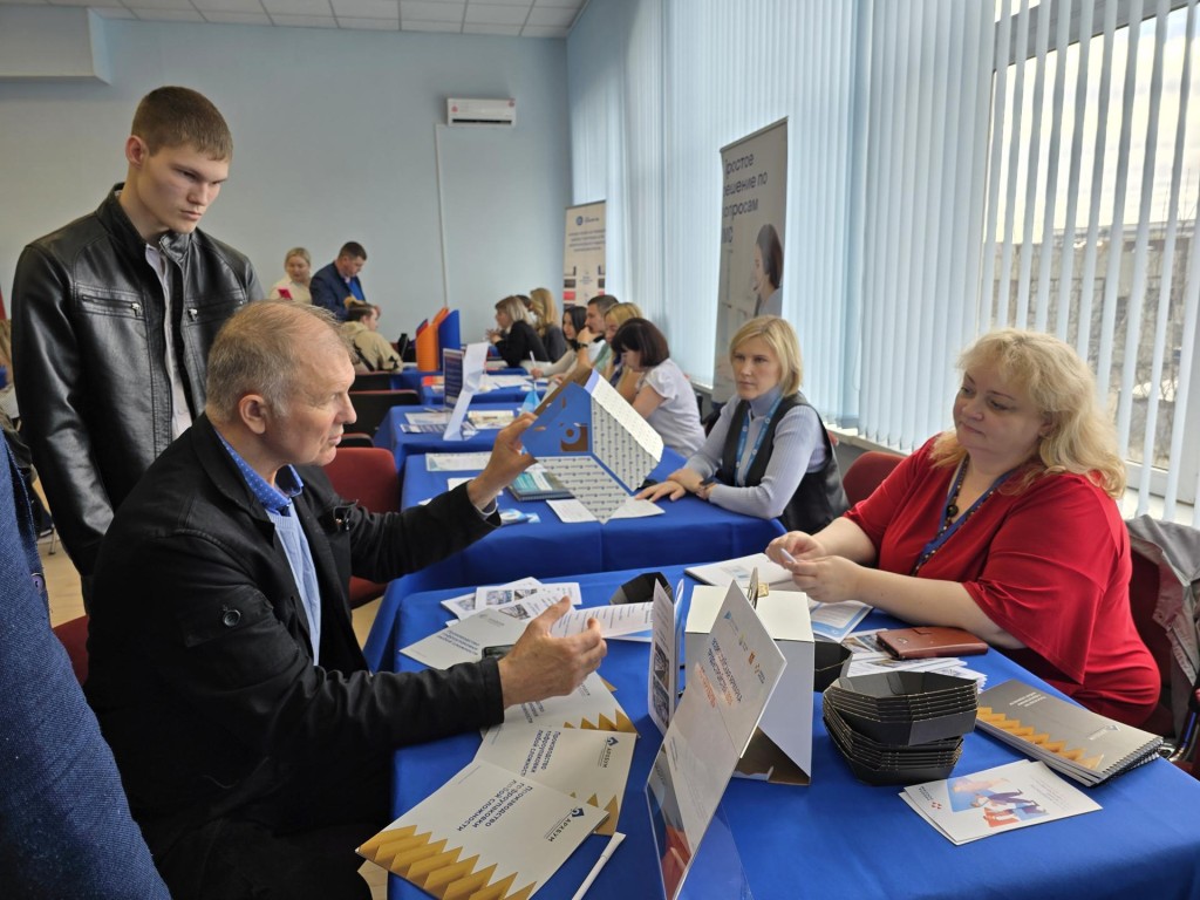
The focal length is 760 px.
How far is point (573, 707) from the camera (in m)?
1.133
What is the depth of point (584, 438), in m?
1.384
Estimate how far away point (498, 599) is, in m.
1.530
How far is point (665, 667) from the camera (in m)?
1.037
